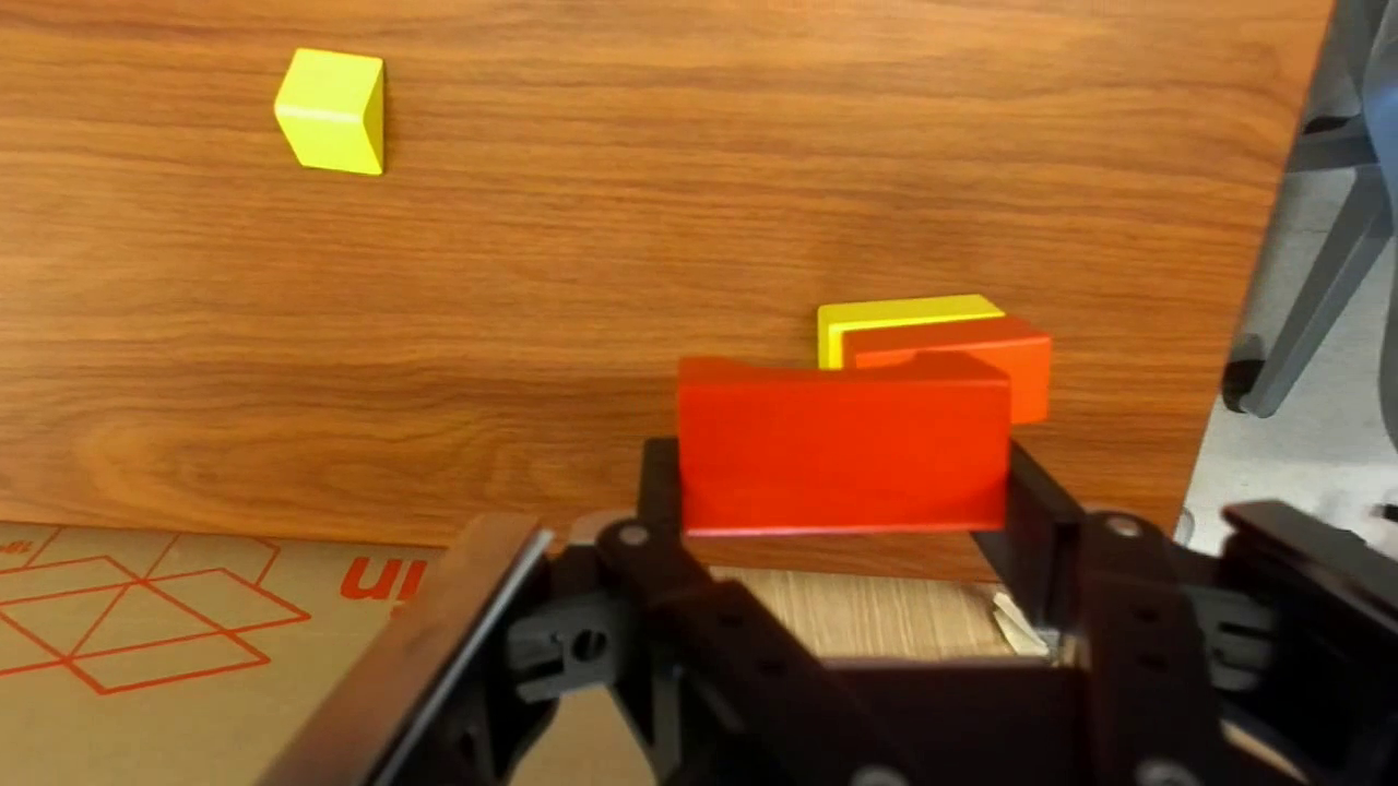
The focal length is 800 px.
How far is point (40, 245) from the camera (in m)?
0.30
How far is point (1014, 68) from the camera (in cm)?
28.1
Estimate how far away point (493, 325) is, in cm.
31.6
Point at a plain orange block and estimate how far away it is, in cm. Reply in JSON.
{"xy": [852, 449], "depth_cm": 14.8}
